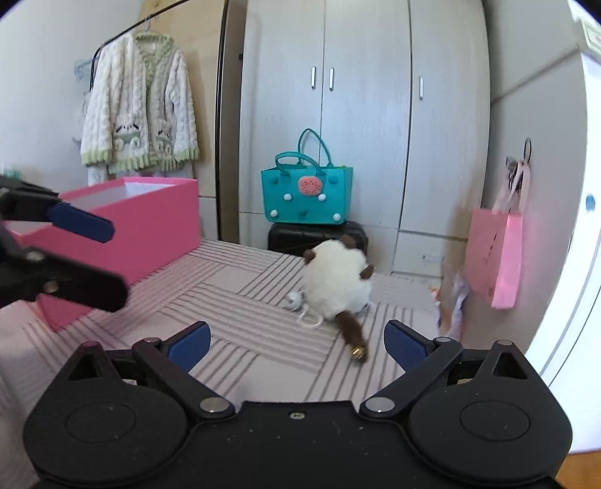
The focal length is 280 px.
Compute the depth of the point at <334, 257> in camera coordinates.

roughly 26.4 centimetres

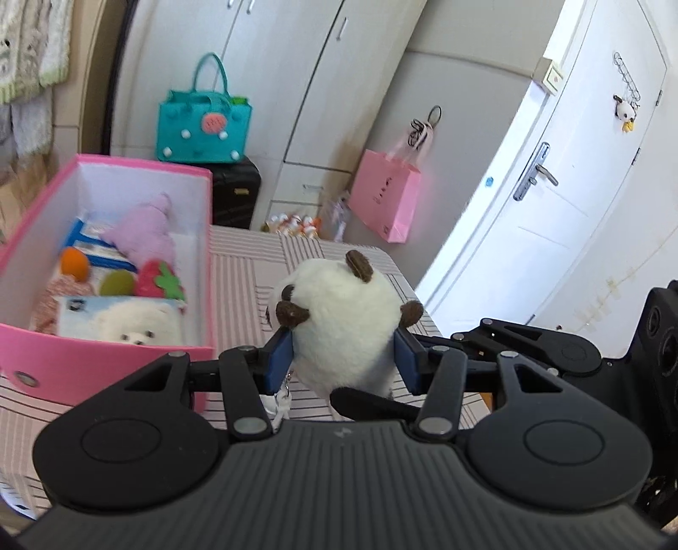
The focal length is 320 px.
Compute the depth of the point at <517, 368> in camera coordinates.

roughly 8.2 centimetres

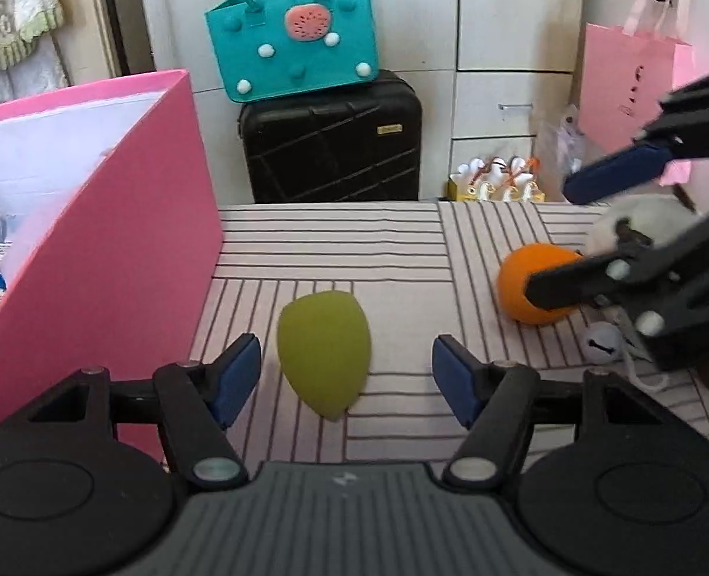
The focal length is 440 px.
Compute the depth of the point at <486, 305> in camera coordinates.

roughly 21.7 centimetres

